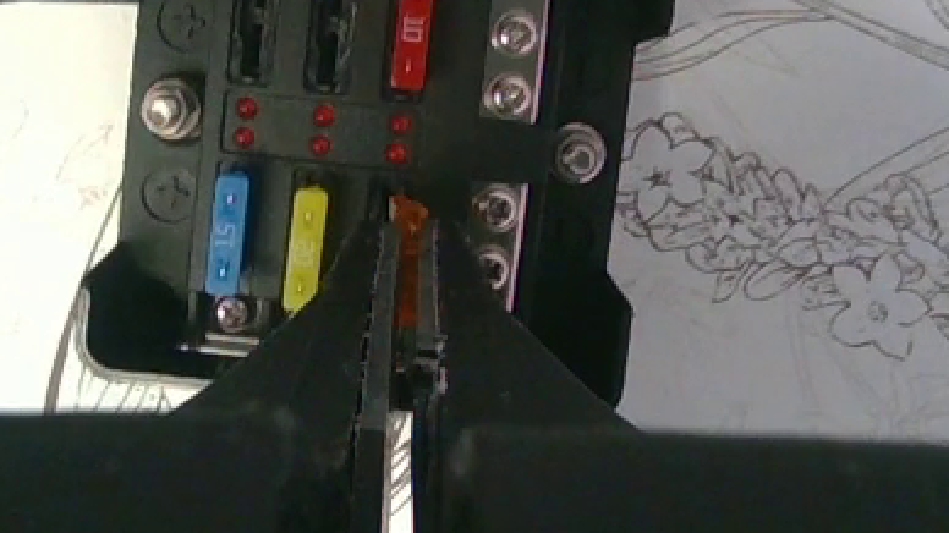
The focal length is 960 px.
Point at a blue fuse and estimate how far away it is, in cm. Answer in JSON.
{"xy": [228, 211], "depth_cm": 15.9}
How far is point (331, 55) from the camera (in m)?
0.160
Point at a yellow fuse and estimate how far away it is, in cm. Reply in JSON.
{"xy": [309, 204], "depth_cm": 15.6}
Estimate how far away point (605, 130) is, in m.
0.167
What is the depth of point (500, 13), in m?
0.158
